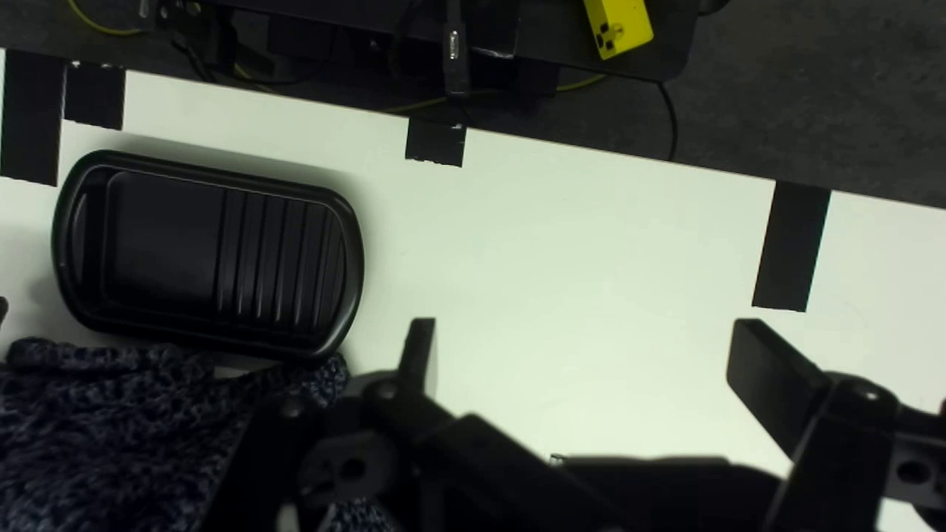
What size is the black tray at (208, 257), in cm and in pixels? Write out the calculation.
Physical span ≈ 25.7 cm
Edges: (52, 231), (361, 285)
Span in pixels = √((361 - 52)² + (285 - 231)²) = 314 px
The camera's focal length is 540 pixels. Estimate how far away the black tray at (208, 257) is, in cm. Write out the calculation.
Depth = focal length × physical span / span in pixels = 540 × 25.7 / 314 = 44.2 cm
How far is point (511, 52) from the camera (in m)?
0.44
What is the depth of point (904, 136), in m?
1.24
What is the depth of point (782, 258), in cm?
48.4
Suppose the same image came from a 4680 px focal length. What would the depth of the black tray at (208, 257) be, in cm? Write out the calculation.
Depth = focal length × physical span / span in pixels = 4680 × 25.7 / 314 = 383.0 cm
